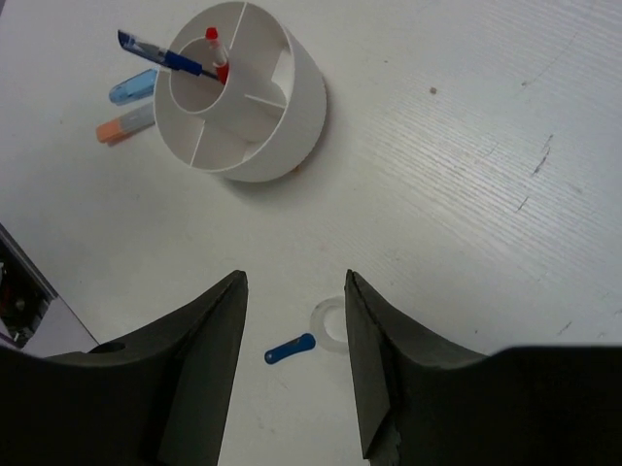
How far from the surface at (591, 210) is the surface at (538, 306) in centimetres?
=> 8.5
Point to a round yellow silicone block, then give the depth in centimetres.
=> not in frame
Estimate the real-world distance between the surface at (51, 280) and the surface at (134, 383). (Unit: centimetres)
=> 62.8
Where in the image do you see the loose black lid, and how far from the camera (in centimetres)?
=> no loose black lid visible
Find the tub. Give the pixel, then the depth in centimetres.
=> (292, 107), 30.2 centimetres
